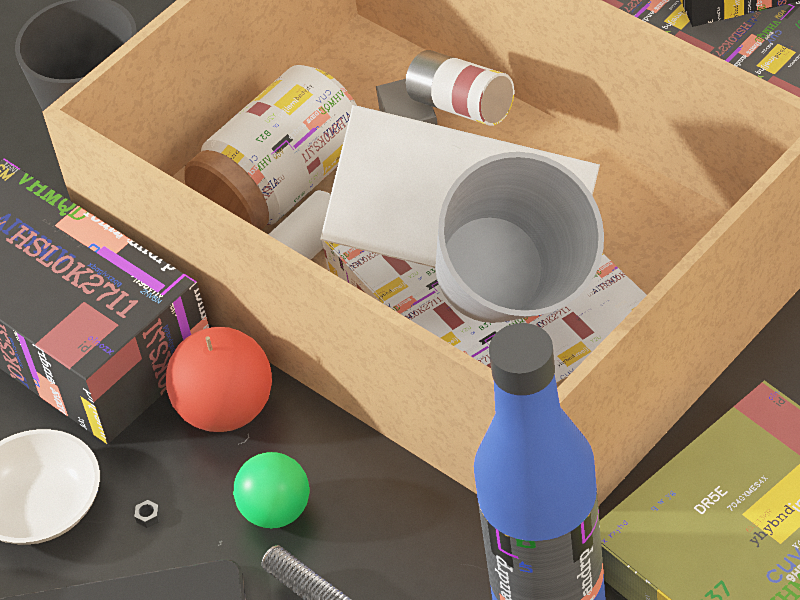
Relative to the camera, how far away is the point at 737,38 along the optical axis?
1519 millimetres

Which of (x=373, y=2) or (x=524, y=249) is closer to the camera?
(x=524, y=249)

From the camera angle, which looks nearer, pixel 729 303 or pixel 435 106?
pixel 729 303

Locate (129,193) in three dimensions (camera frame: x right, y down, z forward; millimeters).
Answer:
(-158, -62, 1404)

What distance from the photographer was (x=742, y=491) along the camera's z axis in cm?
128.9

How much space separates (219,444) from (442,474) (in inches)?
5.26

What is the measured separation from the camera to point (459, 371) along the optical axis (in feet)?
4.145

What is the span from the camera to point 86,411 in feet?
4.552

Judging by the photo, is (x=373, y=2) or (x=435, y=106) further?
(x=373, y=2)

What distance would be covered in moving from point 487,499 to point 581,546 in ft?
0.198

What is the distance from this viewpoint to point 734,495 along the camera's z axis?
128.8 cm

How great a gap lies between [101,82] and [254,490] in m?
0.277

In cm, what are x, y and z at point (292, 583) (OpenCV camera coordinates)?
(-5.8, 15.4, 129.8)

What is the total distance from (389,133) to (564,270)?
0.425ft

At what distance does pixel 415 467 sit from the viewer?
1.366 meters

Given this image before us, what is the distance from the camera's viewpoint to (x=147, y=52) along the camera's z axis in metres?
1.451

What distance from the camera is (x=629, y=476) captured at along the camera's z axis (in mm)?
1346
